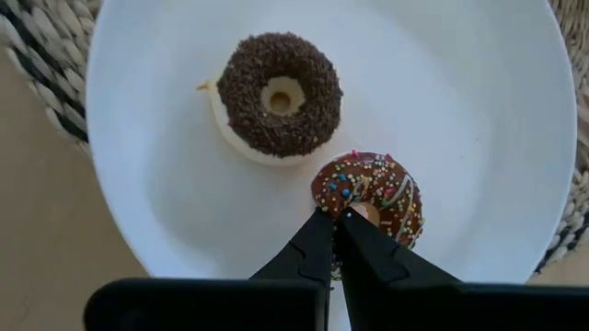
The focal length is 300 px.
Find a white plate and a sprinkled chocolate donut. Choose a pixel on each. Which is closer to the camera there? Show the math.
White plate: at (453, 64), depth ~ 14.7 cm
Sprinkled chocolate donut: at (274, 92), depth ~ 10.7 cm
Depths: 10.7 < 14.7
Closer to the camera: sprinkled chocolate donut
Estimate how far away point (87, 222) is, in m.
0.12
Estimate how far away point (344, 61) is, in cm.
13.4
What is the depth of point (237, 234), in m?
0.12
